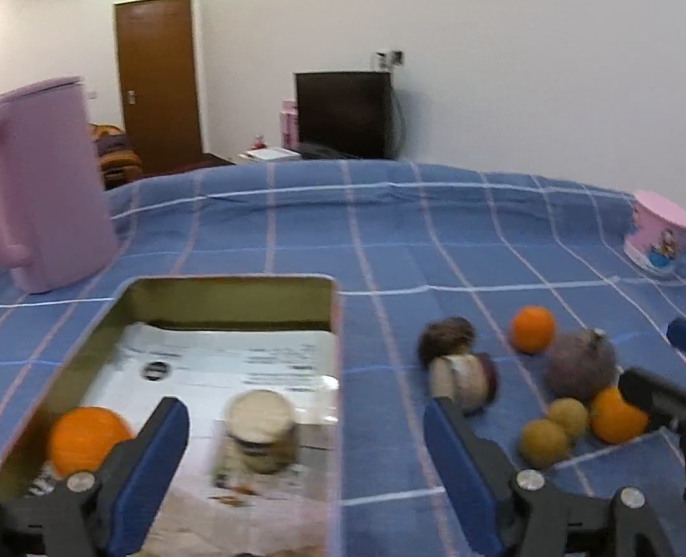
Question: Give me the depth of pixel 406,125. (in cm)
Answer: ~168 cm

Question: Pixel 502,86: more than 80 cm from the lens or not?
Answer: yes

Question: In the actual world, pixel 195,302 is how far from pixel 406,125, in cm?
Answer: ~164 cm

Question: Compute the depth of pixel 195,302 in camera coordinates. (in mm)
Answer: ~259 mm

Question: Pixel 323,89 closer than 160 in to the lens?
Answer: yes

